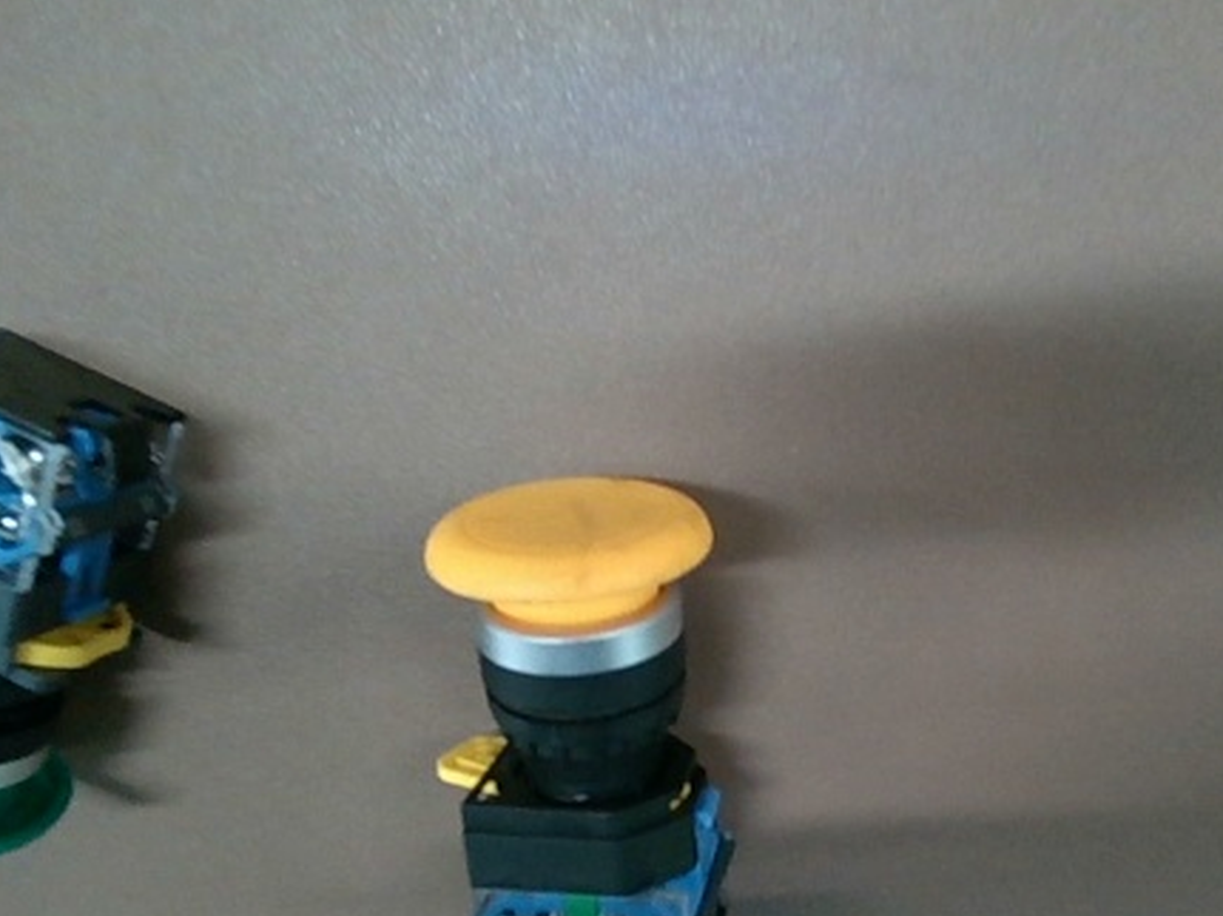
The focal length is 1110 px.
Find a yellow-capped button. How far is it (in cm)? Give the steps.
Location: (561, 553)
Opposite edges: (425, 554), (706, 554)
Size in pixels = 706 - 425 = 281 px
True size ≈ 3.8 cm
Depth = focal length * true size / size in pixels = 1110 * 3.8 / 281 = 15.0 cm
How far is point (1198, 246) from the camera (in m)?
0.147
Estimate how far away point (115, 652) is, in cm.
19.2
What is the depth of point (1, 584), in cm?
15.4
